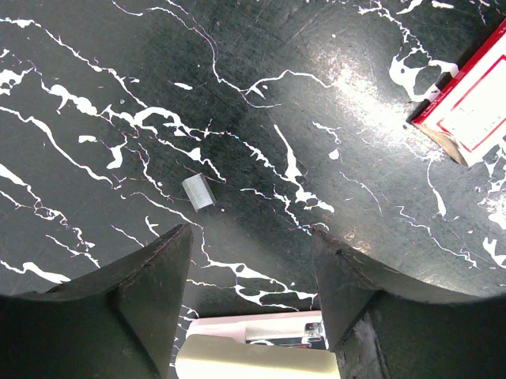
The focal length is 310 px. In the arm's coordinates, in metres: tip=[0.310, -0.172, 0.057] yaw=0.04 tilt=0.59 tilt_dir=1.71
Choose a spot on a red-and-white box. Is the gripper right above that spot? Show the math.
Red-and-white box: at (464, 120)
Where the gripper would land: (255, 202)
Error right in the picture ≈ 0.109 m
Error up in the picture ≈ 0.055 m
Picture right, in the arm's axes = (cos(yaw), sin(yaw)) = (cos(0.04), sin(0.04)) = (0.999, 0.040)
Picture up, in the arm's axes = (-sin(yaw), cos(yaw)) = (-0.040, 0.999)
Move = error right × picture right + error up × picture up = 0.109 × (0.999, 0.040) + 0.055 × (-0.040, 0.999) = (0.107, 0.059) m
Target = tip + move = (0.310, -0.172) + (0.107, 0.059) = (0.417, -0.113) m
Distance to move = √(0.107² + 0.059²) = 0.122 m
Lined up (within 0.02 m)? 0.122 ≥ 0.02, so no
